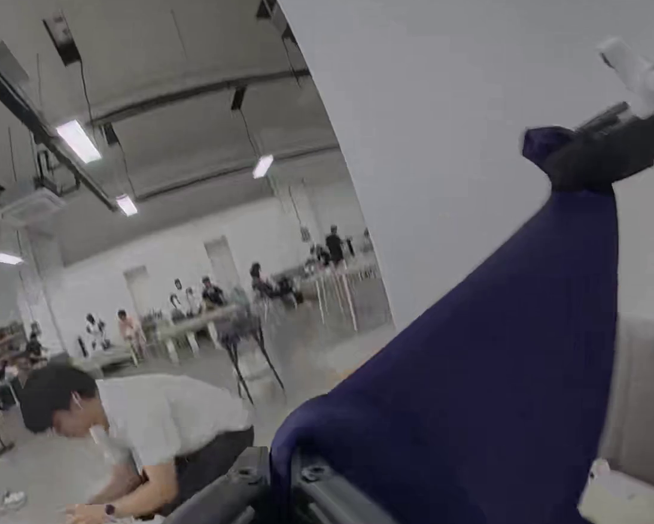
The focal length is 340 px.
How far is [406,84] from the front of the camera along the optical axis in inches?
40.78

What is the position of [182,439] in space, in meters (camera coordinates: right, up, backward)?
(-0.451, -0.559, -0.903)

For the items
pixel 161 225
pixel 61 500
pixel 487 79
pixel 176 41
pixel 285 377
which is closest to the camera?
pixel 487 79

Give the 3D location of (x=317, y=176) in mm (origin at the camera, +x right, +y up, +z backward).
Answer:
(-223, 2329, -9181)

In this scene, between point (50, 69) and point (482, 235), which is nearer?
point (482, 235)

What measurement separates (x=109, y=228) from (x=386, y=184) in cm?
821.9

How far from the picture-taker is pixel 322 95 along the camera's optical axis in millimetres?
1520

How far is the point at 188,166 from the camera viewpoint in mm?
8579

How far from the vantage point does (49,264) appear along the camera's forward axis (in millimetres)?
6672

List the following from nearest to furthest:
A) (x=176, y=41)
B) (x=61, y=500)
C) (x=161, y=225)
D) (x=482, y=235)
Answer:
(x=482, y=235) < (x=61, y=500) < (x=176, y=41) < (x=161, y=225)

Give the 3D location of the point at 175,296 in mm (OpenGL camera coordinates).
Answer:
(-3523, -741, -7368)

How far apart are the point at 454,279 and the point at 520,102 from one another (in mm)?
625

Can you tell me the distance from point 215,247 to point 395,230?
23.640ft

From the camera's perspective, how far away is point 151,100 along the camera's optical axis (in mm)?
3925

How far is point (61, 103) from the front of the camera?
14.849 ft

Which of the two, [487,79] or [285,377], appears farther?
[285,377]

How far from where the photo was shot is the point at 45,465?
2191 millimetres

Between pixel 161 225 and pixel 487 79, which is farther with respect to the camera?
pixel 161 225

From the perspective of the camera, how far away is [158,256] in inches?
295.18

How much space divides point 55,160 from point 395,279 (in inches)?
215.99

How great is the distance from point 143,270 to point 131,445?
753.6cm

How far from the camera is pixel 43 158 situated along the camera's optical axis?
3.945 m

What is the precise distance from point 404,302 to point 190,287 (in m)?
7.017
